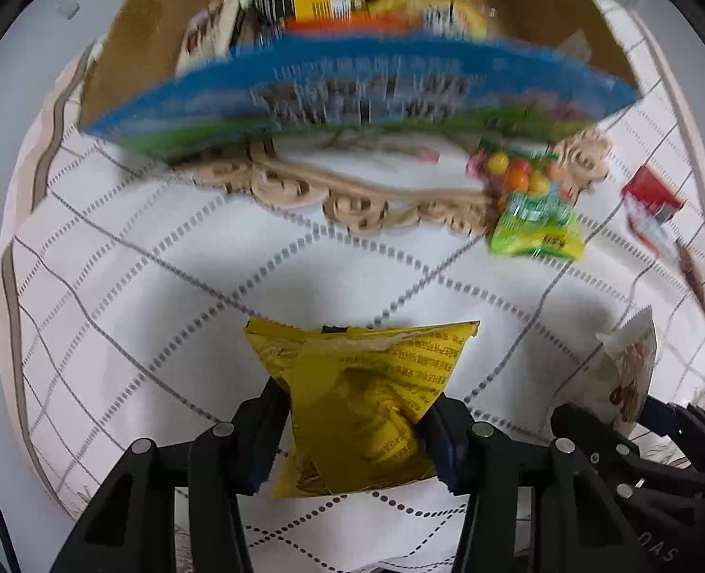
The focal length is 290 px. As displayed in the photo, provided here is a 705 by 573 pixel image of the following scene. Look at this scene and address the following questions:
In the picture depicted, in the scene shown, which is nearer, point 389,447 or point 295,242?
point 389,447

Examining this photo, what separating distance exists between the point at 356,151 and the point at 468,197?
79 mm

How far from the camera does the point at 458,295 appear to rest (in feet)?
0.443

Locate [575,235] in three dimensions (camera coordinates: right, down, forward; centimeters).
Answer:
(14.2, -3.4, 14.4)

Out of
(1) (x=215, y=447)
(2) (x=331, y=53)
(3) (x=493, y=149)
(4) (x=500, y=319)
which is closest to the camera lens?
(1) (x=215, y=447)

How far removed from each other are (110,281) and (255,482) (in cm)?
15.9

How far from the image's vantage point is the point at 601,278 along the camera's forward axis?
5.71 inches

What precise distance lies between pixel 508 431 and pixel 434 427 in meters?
0.070

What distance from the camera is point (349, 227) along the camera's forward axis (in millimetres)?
146

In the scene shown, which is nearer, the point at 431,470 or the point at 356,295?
the point at 431,470

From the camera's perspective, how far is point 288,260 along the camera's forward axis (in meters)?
0.139

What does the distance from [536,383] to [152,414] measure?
0.202m

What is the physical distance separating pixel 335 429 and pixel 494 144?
0.198 m

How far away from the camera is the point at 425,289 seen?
135mm

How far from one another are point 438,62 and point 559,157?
0.461ft

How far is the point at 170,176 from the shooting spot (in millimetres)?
172

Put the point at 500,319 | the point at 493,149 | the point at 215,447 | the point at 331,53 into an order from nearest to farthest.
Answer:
the point at 215,447
the point at 331,53
the point at 500,319
the point at 493,149

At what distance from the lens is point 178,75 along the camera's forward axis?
3.34 inches

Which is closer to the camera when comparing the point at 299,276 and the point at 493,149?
the point at 299,276

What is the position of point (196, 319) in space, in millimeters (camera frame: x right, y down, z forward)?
(-78, 16, 129)

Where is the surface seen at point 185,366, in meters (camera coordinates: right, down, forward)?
(-0.083, 0.039, 0.123)

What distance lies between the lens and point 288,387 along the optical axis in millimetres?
88

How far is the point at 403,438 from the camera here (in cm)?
8.1
